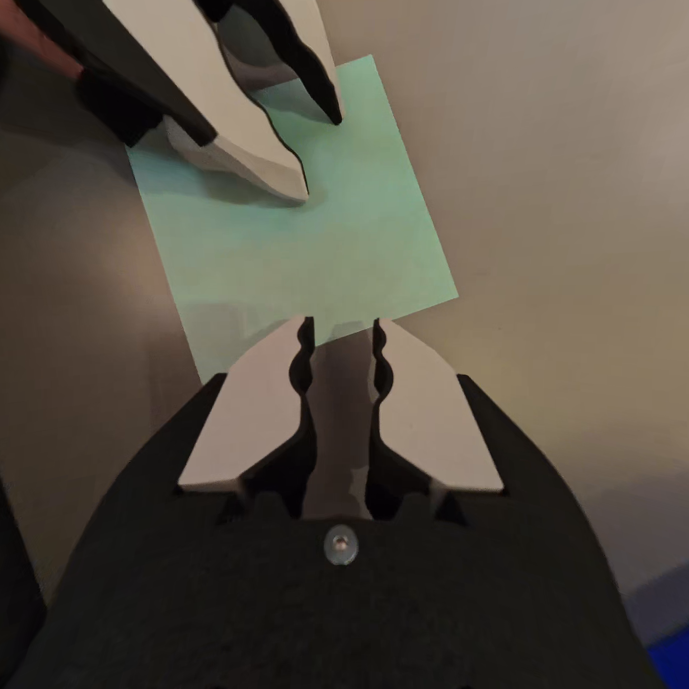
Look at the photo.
front-most of the point at 318,13, the point at 383,369: point at 383,369
the point at 590,265 distance from viewpoint (centimeters): 17
lens-to-point at 674,252 distance (centimeters): 17
the point at 259,155-the point at 532,326 closer to camera: point at 259,155
lens-to-point at 318,333 distance (centimeters): 16
